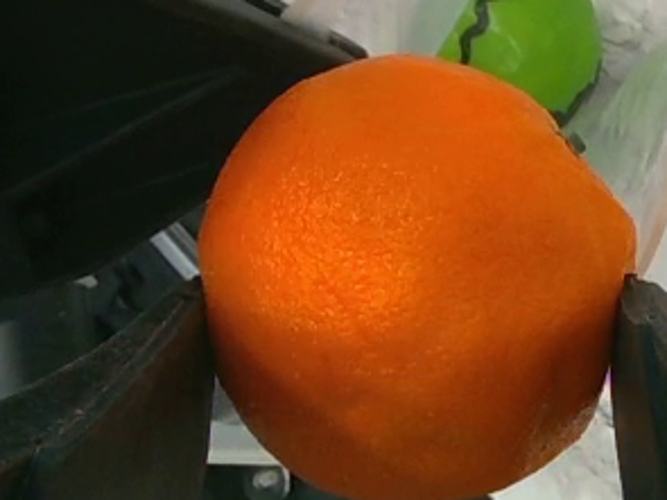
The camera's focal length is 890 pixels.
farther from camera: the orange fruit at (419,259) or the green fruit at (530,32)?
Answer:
The green fruit.
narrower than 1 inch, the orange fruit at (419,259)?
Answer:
No.
